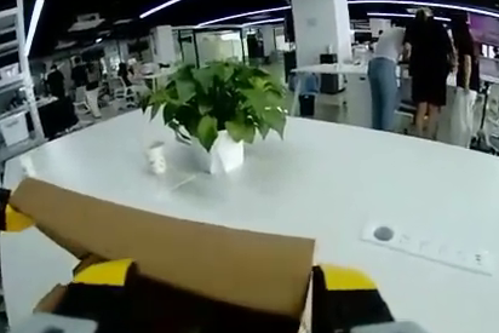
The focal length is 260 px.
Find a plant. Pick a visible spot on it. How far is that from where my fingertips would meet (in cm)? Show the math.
Where the fingertips would meet: pixel (244, 250), depth ≈ 12.8 cm
Plant: pixel (218, 104), depth ≈ 58.9 cm
Forward = object depth − fingertip depth = 58.9 − 12.8 = 46.1 cm
Right of the fingertips ≈ -2.1 cm
Down from the fingertips ≈ -15.3 cm
Total distance = √(forward² + right² + down²) = √(46.1² + (-2.1)² + (-15.3)²) = 48.6 cm
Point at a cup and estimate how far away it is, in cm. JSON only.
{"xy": [156, 158], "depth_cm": 72.3}
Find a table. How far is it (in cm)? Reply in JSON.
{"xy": [345, 188], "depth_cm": 54.7}
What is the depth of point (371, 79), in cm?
233.8
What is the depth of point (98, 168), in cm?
82.8
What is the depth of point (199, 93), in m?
0.571
